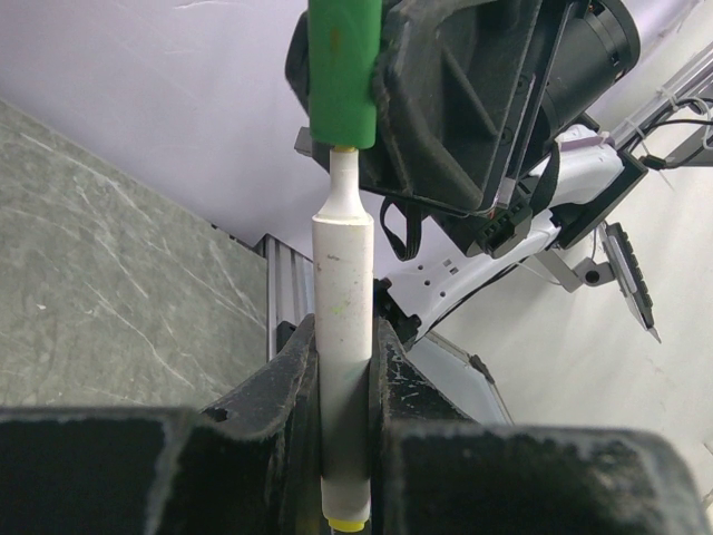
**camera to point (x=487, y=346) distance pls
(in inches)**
Around 48.0in

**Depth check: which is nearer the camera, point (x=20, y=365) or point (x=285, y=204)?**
Point (x=20, y=365)

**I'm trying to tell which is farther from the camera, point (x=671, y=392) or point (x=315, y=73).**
Point (x=671, y=392)

